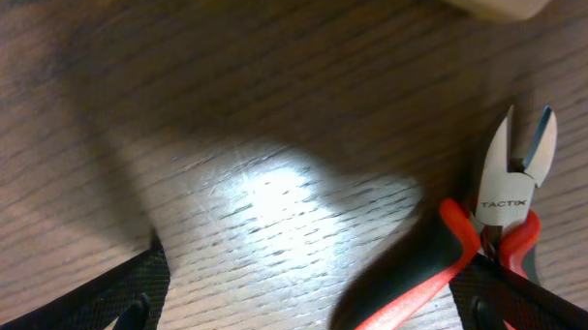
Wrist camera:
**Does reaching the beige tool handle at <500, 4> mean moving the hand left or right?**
Right.

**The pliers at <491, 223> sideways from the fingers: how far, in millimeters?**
Right: 46 mm.

